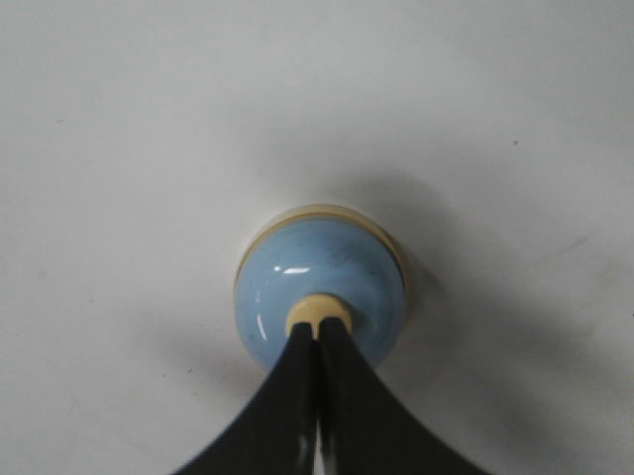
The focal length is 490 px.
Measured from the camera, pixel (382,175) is 7 inches away.
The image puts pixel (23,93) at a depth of 7 inches.
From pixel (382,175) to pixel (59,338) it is 5 inches.
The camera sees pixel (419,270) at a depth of 7 inches.
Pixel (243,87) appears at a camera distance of 7 inches.
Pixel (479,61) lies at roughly 7 inches from the camera.
